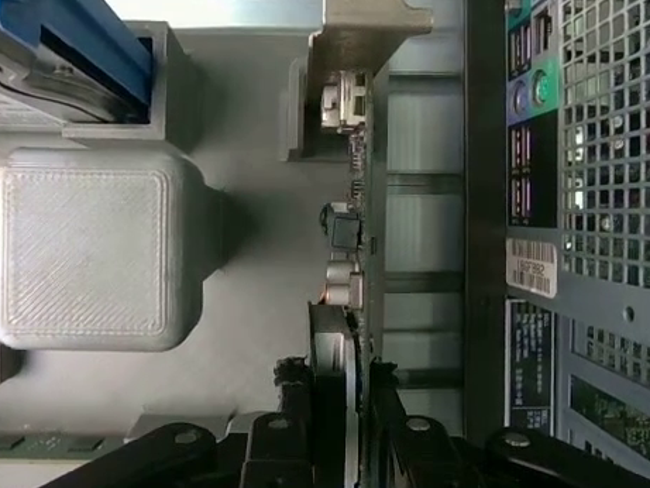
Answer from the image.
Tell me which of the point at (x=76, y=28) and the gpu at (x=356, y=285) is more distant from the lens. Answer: the gpu at (x=356, y=285)
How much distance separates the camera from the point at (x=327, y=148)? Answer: 0.208 m
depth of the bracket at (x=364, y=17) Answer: 0.102 m
